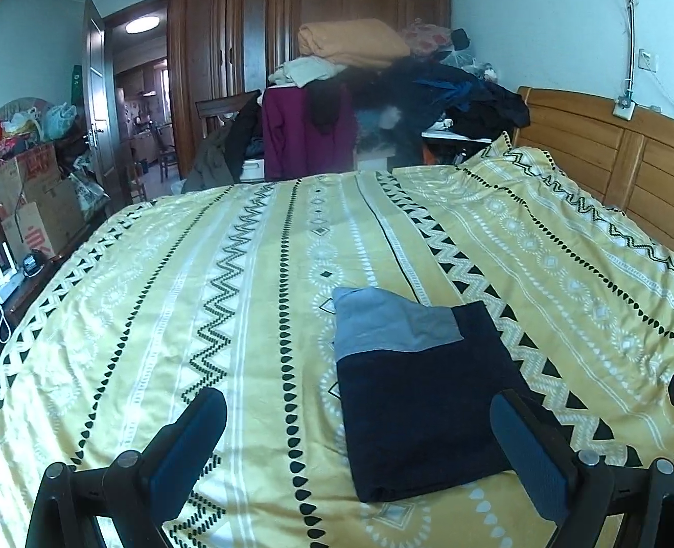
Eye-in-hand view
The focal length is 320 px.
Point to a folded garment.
column 414, row 395

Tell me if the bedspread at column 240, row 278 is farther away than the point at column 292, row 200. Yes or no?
no

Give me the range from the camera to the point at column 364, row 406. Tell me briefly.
Around 15 inches.

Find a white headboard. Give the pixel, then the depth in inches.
I don't see a white headboard.

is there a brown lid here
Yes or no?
no

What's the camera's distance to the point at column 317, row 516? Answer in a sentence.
It's 11 inches away.

